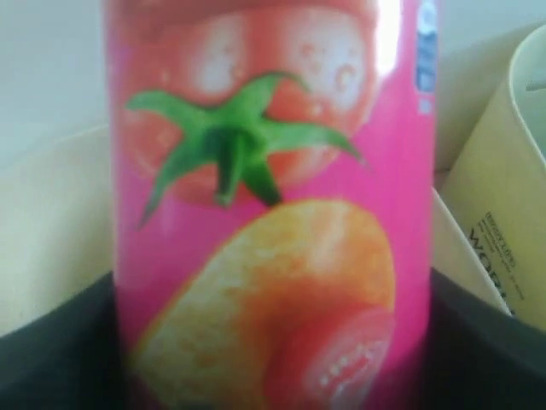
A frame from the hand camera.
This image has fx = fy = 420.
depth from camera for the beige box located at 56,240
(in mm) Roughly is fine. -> It's roughly 196mm from the lens.
